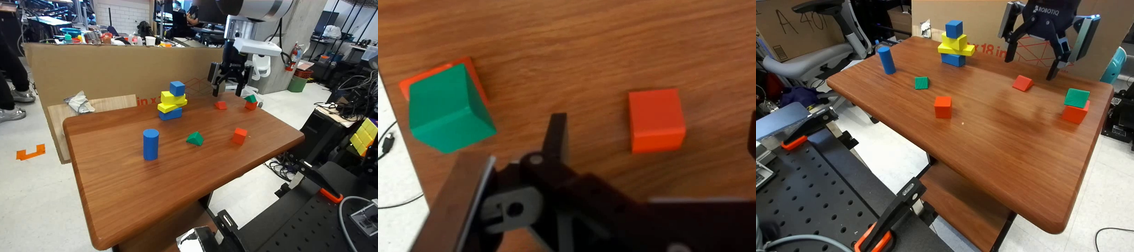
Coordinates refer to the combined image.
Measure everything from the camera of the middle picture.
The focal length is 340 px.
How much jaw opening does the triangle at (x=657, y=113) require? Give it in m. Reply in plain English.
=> Width-wise, the triangle at (x=657, y=113) comes in at 0.031 metres.
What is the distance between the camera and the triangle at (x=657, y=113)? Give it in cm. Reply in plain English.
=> The distance from the camera to the triangle at (x=657, y=113) is 19.2 centimetres.
